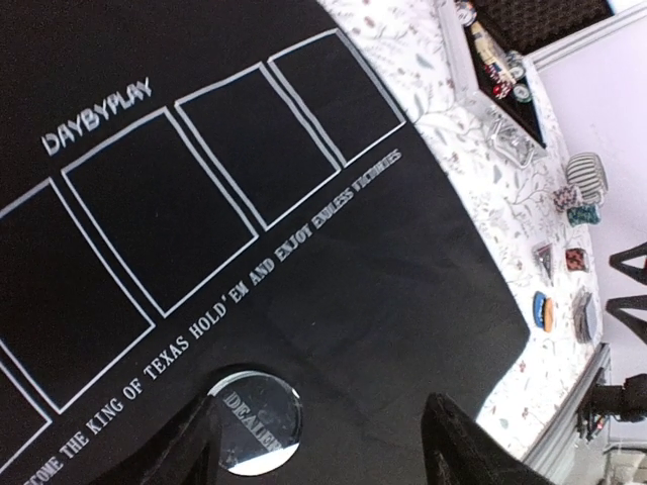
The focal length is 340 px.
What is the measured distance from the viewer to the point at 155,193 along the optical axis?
168 millimetres

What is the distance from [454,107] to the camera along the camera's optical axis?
35.8cm

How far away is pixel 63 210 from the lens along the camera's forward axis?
140mm

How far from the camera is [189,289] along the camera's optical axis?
0.17 m

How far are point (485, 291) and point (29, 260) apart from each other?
0.34 metres

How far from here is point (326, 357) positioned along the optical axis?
8.05 inches

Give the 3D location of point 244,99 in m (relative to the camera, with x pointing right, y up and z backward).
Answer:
(-0.049, 0.089, -0.205)

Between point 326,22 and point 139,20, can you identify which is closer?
point 139,20

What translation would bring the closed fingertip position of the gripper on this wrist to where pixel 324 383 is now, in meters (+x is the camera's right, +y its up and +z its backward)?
(0.002, -0.038, -0.107)

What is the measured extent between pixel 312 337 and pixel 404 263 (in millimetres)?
93

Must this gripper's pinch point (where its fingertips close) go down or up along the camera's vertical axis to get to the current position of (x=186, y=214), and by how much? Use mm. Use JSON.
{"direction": "up", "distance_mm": 65}

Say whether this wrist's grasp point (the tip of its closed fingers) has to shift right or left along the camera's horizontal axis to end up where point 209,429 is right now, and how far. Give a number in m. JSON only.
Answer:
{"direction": "left", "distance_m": 0.032}

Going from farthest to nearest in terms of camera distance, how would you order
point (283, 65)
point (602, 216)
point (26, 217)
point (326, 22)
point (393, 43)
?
point (602, 216), point (393, 43), point (326, 22), point (283, 65), point (26, 217)

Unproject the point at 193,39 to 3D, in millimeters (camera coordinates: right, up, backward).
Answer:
(-85, 132, -193)

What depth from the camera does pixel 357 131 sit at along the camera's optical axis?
0.805 ft

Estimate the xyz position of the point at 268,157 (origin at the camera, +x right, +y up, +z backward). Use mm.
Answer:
(-32, 50, -208)

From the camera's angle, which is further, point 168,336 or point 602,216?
point 602,216

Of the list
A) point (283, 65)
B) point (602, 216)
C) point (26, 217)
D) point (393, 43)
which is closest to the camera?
point (26, 217)

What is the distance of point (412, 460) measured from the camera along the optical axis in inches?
8.87

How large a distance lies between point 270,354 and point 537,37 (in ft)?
2.04

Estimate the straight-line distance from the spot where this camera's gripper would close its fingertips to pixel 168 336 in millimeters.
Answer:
101

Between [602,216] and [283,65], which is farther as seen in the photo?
[602,216]

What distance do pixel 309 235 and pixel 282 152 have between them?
0.06 m

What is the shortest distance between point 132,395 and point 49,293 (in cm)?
6.5

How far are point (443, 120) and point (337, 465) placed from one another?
33.2 cm

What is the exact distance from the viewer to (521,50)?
0.47 m

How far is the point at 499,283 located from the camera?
0.30m
